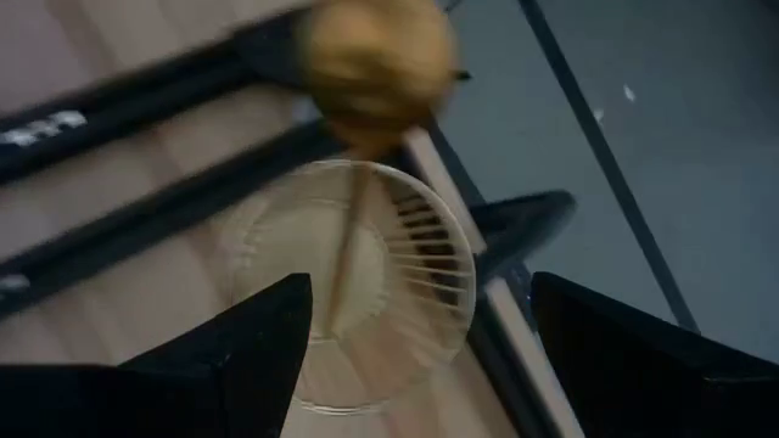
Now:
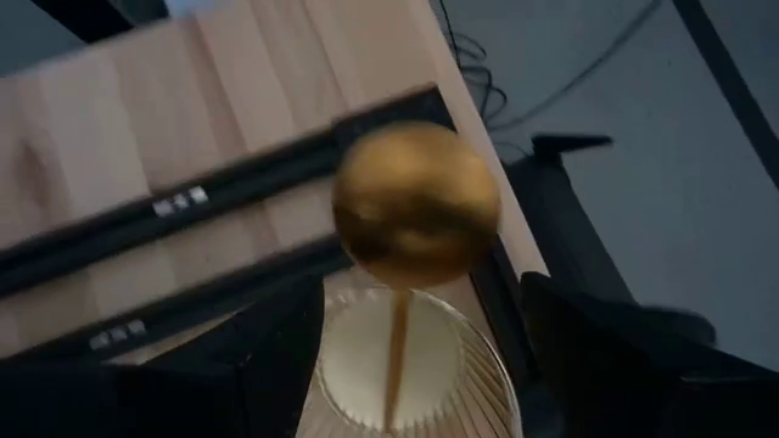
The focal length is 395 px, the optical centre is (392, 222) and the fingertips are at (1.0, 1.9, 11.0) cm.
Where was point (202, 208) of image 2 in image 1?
[80, 133]
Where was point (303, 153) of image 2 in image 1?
[198, 70]
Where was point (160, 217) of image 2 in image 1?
[21, 146]
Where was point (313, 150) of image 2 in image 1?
[209, 66]
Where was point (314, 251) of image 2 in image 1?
[223, 172]
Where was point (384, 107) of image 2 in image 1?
[278, 18]
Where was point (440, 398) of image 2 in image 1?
[375, 290]
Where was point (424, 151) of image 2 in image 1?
[383, 17]
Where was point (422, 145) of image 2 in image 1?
[381, 11]
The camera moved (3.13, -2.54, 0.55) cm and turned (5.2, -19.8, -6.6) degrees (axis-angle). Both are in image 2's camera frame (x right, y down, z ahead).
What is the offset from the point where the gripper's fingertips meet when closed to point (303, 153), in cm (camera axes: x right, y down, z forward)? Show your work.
Match in image 1: (198, 70)
Lens distortion: small
With the camera's turn undone = (198, 70) rotated by (-5.2, 19.8, 6.6) degrees = (365, 110)
Disparity in x = 365 − 303 = 62 px
Pixels from centre = 365 − 392 = -27 px
Depth = (focal length × move right − pixels from centre × move ahead) ÷ disparity = (395 × 3.13 − (-27) × 0.55) ÷ 62 = (1236.35 − (-14.85)) ÷ 62 = 1251.2 ÷ 62 = 20.2 cm
Right of the camera = (x − centre x) × depth ÷ focal length = (303 − 392) × 20.2 ÷ 395 = -4.6 cm
Down from the camera = (y − centre y) × depth ÷ focal length = (153 − 222) × 20.2 ÷ 395 = -3.5 cm
From the fingertips = (right, down, depth) − fingertips = (-4.6, -3.5, 20.2) − (1.0, 1.9, 11.0) = (-5.6, -5.4, 9.2) cm
Between the fingers? no
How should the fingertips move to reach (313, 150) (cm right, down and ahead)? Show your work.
Match in image 1: (209, 66)
Lens distortion: small
With the camera's turn undone = (209, 66) rotated by (-5.2, 19.8, 6.6) degrees = (374, 107)
Disparity in x = 374 − 313 = 61 px
Pixels from centre = 374 − 392 = -18 px
Depth = (focal length × move right − pixels from centre × move ahead) ÷ disparity = (395 × 3.13 − (-18) × 0.55) ÷ 61 = (1236.35 − (-9.9)) ÷ 61 = 1246.25 ÷ 61 = 20.4 cm
Right of the camera = (x − centre x) × depth ÷ focal length = (313 − 392) × 20.4 ÷ 395 = -4.1 cm
Down from the camera = (y − centre y) × depth ÷ focal length = (150 − 222) × 20.4 ÷ 395 = -3.7 cm
From the fingertips = (right, down, depth) − fingertips = (-4.1, -3.7, 20.4) − (1.0, 1.9, 11.0) = (-5.1, -5.6, 9.4) cm
Between the fingers? no
